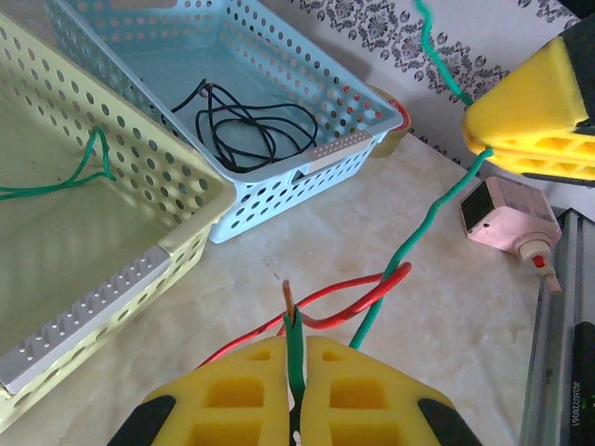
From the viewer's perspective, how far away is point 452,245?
1.241 ft

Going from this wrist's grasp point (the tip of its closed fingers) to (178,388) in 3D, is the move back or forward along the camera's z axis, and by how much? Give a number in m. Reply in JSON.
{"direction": "back", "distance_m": 0.027}

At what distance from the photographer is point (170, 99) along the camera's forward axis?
14.86 inches

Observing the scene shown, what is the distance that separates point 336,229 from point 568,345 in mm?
237

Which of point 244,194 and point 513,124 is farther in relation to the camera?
point 244,194

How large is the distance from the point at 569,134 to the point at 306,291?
0.667 feet

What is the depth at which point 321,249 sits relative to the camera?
32.1cm

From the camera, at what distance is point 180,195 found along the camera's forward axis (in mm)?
250

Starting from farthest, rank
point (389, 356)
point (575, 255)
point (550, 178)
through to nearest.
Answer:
point (575, 255), point (389, 356), point (550, 178)

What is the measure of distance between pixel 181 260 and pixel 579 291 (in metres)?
0.424

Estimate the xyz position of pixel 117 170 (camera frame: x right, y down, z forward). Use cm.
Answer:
(-13.1, -4.2, 27.5)

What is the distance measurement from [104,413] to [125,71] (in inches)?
8.65

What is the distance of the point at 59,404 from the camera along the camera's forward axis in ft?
0.640

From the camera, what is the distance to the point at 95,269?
0.801 feet

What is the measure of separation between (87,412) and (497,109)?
0.247 m

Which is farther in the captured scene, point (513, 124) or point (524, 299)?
point (524, 299)

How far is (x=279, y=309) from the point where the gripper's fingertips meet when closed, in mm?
180

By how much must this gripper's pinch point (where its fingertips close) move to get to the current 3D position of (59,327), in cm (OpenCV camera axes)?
(-9.3, 0.6, 4.9)

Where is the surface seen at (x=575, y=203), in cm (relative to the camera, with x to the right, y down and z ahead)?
(39.5, -3.1, 50.1)

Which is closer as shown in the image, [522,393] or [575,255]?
[522,393]

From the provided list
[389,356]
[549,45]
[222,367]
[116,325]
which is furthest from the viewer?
[389,356]

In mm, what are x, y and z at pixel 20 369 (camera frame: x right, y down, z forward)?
(-98, 52, 131)

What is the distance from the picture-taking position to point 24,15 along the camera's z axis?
400 mm

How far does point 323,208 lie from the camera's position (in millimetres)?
354

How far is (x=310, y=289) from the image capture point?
29.2cm

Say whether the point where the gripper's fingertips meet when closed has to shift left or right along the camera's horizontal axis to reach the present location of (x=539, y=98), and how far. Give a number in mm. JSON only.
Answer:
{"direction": "right", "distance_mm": 86}
